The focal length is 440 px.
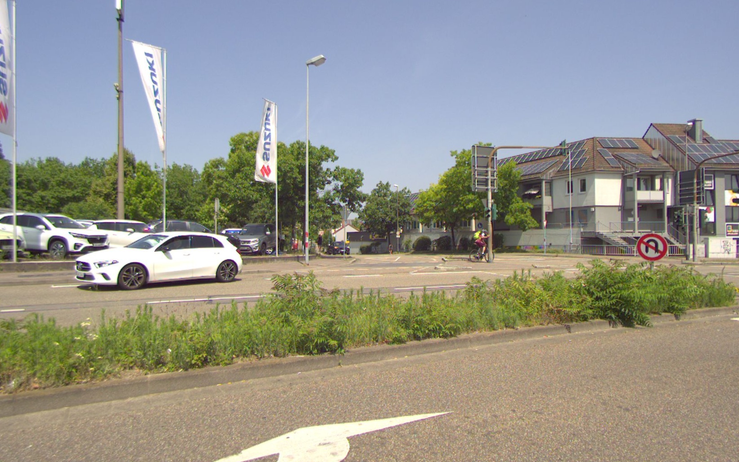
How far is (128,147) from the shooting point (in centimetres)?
6140

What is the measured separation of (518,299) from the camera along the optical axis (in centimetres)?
751

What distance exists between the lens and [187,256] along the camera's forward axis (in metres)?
11.8

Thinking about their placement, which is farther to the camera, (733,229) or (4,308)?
(733,229)

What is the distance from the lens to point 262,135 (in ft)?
74.6

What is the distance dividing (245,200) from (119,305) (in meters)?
32.2

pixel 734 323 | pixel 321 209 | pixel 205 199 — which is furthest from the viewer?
pixel 205 199

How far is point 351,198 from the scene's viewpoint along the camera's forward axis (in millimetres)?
31763

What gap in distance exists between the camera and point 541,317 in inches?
289

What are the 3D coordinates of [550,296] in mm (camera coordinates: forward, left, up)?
(7616, -3033, -1053)

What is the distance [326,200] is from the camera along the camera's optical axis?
32130 millimetres

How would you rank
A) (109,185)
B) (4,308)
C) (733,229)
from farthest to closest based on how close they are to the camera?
(109,185)
(733,229)
(4,308)

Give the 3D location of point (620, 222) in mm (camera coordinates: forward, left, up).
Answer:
(44575, -24481, 780)

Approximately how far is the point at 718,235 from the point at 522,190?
17476 mm

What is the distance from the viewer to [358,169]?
98.8 feet

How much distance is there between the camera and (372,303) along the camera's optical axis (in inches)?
271

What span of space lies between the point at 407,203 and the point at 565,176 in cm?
2775

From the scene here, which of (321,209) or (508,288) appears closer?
(508,288)

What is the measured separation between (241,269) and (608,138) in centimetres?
4579

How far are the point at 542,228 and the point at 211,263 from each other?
41852mm

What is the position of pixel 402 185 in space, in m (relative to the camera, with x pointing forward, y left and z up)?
(73.11, -5.28, 7.25)

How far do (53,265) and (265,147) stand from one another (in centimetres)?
1158
